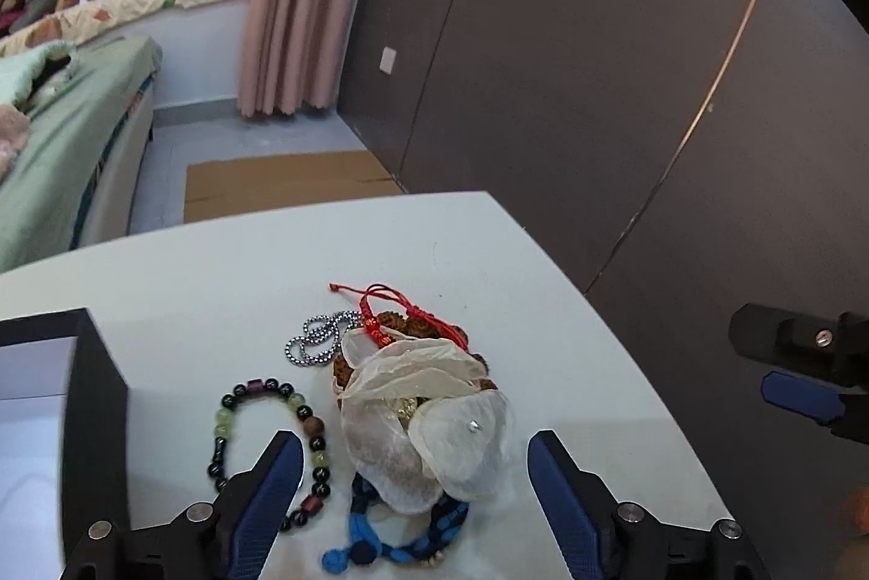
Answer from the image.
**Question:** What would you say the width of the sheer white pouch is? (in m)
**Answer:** 0.066 m.

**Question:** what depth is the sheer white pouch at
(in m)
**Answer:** 0.126 m.

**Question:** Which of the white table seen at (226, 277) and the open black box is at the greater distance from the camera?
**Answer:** The white table.

